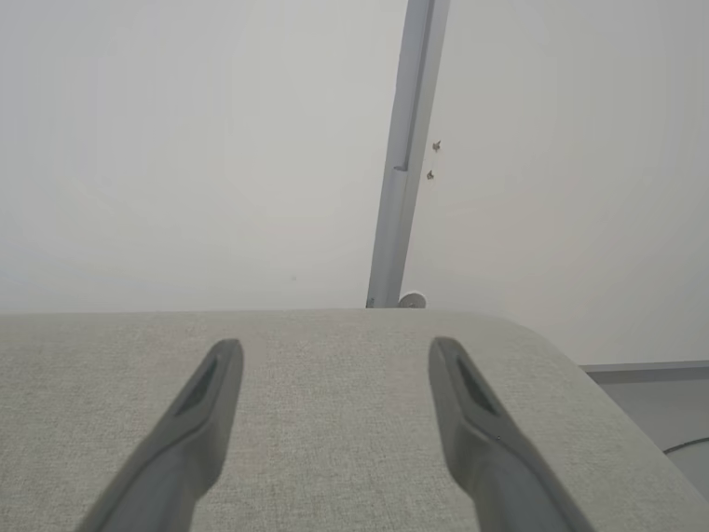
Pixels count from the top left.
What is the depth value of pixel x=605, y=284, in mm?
841
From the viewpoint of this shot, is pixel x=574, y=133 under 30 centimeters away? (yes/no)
no
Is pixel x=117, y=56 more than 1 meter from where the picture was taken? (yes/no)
no
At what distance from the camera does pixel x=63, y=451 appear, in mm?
250
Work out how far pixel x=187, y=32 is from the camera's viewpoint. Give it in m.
0.452
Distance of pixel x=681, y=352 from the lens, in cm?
97.3
